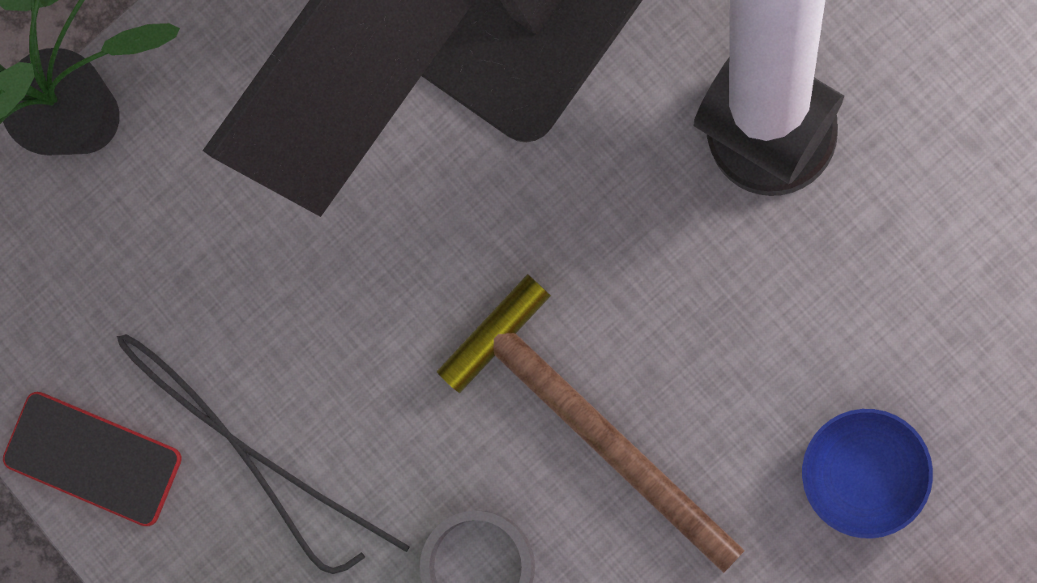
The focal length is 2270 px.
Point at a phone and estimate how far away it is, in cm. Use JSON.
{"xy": [91, 458], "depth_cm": 191.3}
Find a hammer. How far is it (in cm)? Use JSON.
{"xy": [581, 416], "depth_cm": 184.1}
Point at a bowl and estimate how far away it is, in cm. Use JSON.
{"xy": [867, 473], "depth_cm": 182.6}
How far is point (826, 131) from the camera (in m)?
1.787
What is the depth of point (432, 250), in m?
1.897
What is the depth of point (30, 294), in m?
1.943
